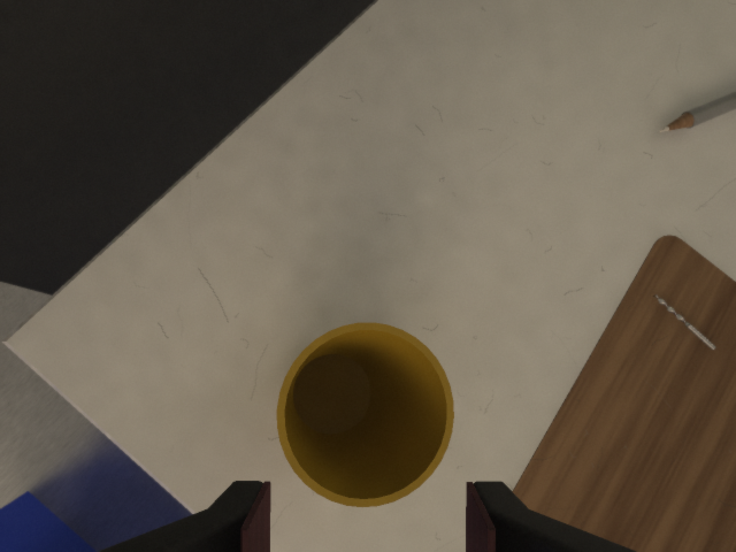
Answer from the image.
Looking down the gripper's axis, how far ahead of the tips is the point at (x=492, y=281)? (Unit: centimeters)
21.3
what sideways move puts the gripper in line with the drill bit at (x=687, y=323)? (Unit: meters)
right 0.202
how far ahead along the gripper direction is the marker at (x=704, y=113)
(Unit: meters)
0.246
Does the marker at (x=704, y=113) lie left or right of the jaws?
right
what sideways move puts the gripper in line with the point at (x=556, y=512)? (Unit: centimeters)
right 10.9
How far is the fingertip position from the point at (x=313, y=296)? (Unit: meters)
0.198
